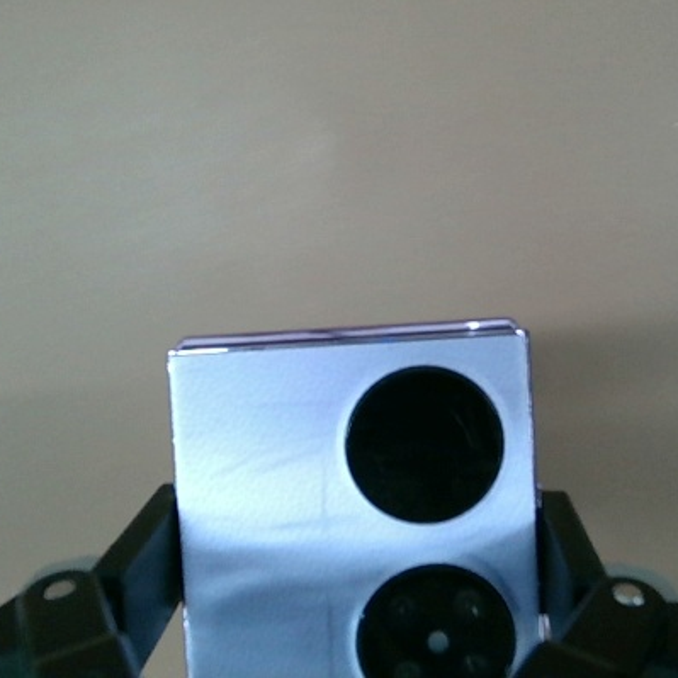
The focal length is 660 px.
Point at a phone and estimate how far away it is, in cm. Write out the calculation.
Position in the image: (359, 490)
Endpoints: (180, 516), (536, 496)
Size in the image = √((536 − 180)² + (516 − 496)²) = 357 px
Actual size ≈ 7.5 cm
Distance from the camera = focal length × actual size ÷ size in the image = 660 × 7.5 ÷ 357 = 13.9 cm
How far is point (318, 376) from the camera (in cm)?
13.8
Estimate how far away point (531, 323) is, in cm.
35.6
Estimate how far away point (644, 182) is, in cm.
35.7
